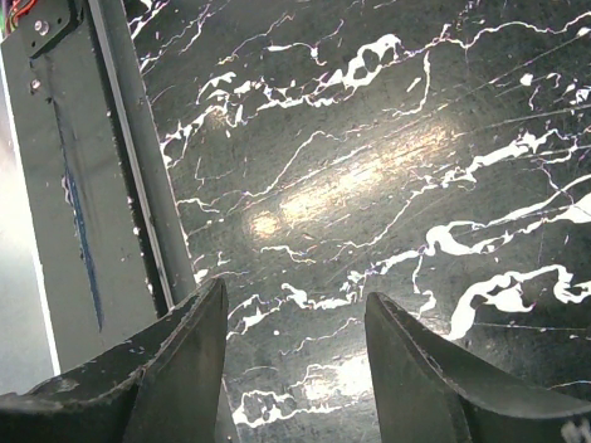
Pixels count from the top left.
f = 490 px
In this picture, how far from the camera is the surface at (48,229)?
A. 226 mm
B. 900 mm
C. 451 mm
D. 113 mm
C
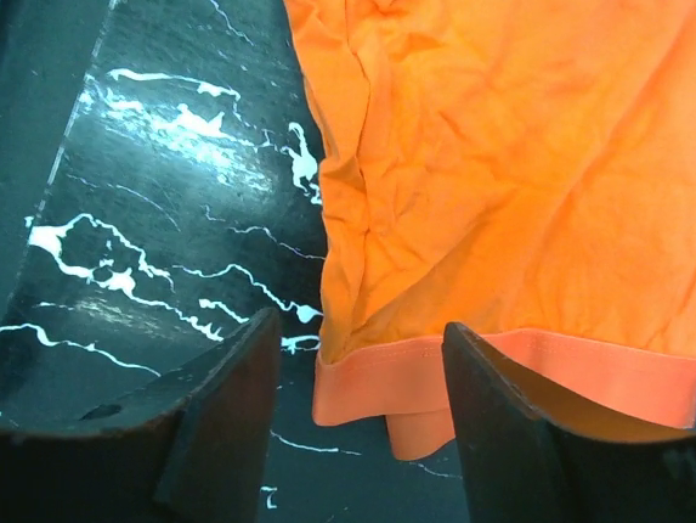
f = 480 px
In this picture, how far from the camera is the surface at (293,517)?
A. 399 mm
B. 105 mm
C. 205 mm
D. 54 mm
C
